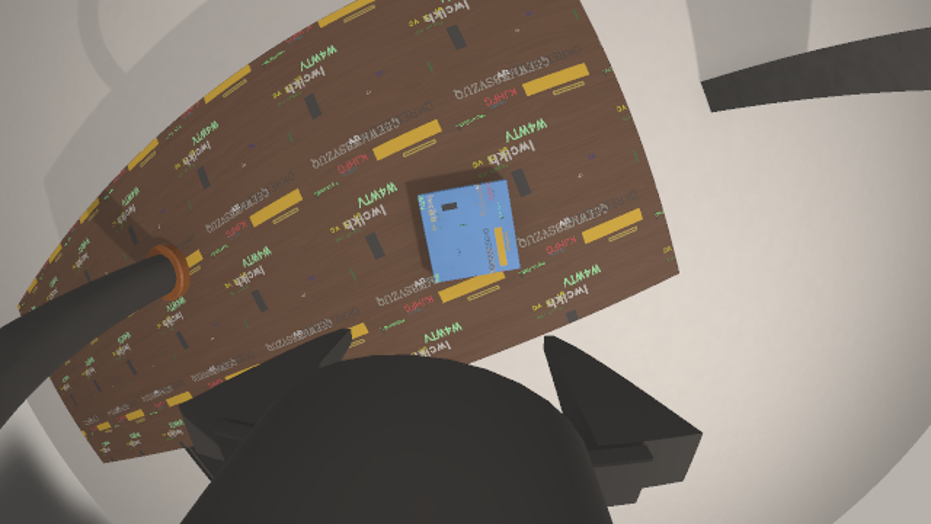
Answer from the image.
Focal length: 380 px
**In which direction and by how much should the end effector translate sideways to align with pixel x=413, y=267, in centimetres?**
6.5 centimetres left

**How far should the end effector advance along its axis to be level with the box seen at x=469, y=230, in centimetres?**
29.7 centimetres

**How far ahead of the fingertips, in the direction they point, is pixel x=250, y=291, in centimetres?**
31.6 centimetres

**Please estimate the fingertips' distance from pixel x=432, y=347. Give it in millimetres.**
364 millimetres

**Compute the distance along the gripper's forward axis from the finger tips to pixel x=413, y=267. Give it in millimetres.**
320 millimetres

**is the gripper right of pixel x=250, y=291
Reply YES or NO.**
YES

